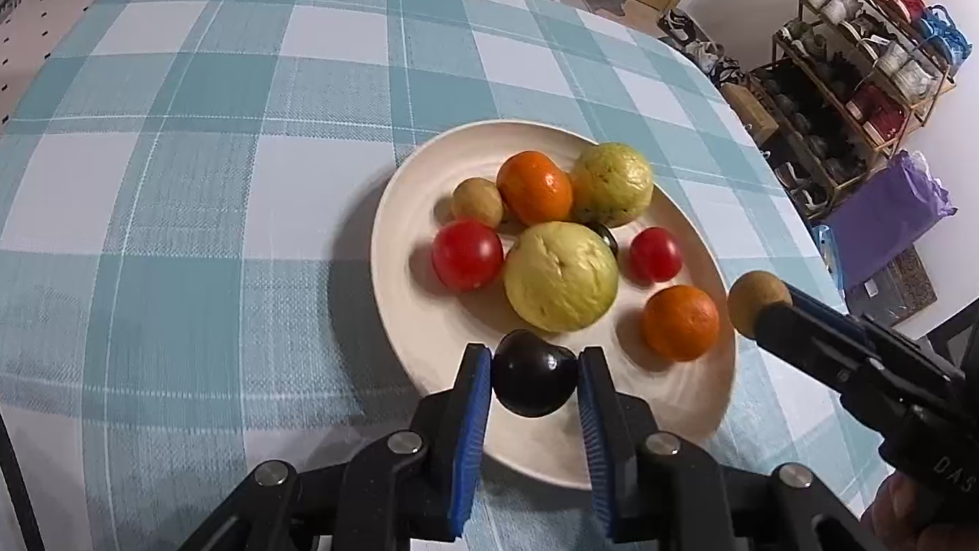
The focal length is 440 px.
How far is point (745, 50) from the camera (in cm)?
220.4
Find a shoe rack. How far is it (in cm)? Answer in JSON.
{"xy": [856, 81], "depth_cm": 146.0}
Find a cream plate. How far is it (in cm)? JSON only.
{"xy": [417, 196], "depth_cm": 23.6}
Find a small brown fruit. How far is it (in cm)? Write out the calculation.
Pixel: (476, 203)
Opposite edges: (452, 194), (504, 207)
Apparent size = sqrt((504 - 452)^2 + (207 - 194)^2) = 54 px
Actual size: about 2.9 cm
Distance = focal length * actual size / apparent size = 440 * 2.9 / 54 = 23.6 cm
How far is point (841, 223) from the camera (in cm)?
149.6
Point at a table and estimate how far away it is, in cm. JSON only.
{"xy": [186, 167], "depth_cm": 19.0}
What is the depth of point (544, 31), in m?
0.452
